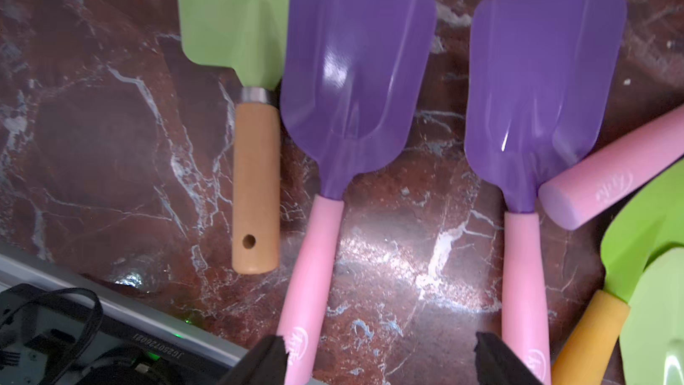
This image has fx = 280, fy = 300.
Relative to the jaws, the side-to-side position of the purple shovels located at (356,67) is eleven millimetres to the left.
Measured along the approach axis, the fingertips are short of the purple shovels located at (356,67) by ninety-one millimetres.
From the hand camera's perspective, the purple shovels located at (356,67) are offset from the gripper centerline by seventy-four millimetres up.
